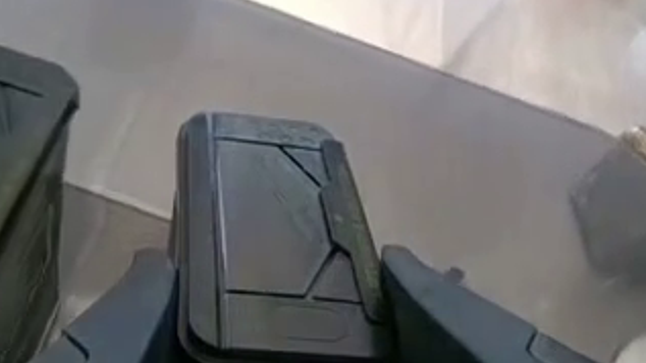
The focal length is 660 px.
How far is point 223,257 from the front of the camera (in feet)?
0.31

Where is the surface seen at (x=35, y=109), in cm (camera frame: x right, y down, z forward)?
(-5.0, -1.3, 10.8)

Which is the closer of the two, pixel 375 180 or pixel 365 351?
pixel 365 351

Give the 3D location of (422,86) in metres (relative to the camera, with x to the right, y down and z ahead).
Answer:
(0.023, -0.023, 0.163)

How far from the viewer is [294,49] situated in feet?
0.53

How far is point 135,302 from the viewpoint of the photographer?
8.1 centimetres

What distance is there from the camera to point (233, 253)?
0.316 ft

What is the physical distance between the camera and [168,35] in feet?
0.53

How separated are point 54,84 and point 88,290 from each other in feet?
0.28

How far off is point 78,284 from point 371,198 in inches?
3.40

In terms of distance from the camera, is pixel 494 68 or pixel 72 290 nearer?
pixel 72 290

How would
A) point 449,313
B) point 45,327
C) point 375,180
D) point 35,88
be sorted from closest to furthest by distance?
1. point 449,313
2. point 35,88
3. point 45,327
4. point 375,180

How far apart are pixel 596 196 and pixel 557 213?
0.034 feet

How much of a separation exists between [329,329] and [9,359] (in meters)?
0.08

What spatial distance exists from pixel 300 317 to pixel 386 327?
0.48 inches

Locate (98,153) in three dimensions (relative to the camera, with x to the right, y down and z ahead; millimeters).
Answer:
(-68, -8, 192)

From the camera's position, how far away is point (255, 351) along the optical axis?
0.09 m

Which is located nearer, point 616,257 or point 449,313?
point 449,313

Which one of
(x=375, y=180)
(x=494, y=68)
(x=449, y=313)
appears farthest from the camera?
(x=494, y=68)

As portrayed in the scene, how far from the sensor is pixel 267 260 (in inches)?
3.81

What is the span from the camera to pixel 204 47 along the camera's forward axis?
0.16 m

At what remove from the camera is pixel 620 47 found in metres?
0.39

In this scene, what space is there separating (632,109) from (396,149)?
0.732 ft
